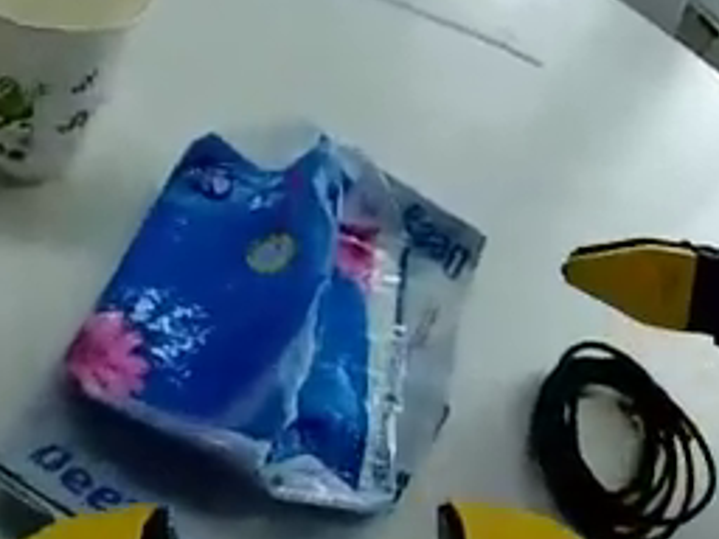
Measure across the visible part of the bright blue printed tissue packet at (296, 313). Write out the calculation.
Actual size ≈ 11.1 cm
Edges: (139, 230), (402, 370)
Size in pixels = √((402 - 139)² + (370 - 230)²) = 298 px
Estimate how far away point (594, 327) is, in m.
0.314
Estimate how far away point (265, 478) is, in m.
0.148
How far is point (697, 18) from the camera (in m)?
1.904
